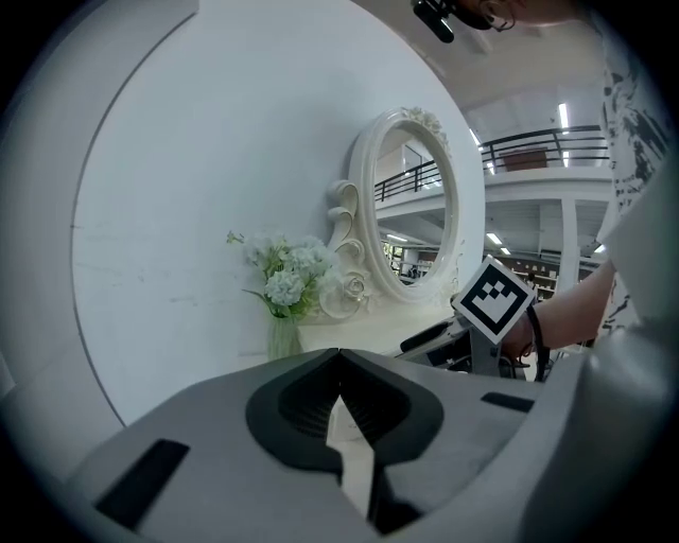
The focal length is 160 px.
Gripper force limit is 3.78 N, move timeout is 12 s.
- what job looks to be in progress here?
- Someone seems to be using hand-held grippers at a white dressing table, but the exact task isn't clear.
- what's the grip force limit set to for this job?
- The grip force limit is 3.78 N.
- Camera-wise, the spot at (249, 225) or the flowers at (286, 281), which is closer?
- the flowers at (286, 281)
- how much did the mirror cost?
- Can't tell from a photo.
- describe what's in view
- A fisheye view past a gripper's black jaws shows a vase of pale flowers beside an ornate white oval mirror, with a person's arm and a black-and-white marker on the right and an indoor balcony behind.
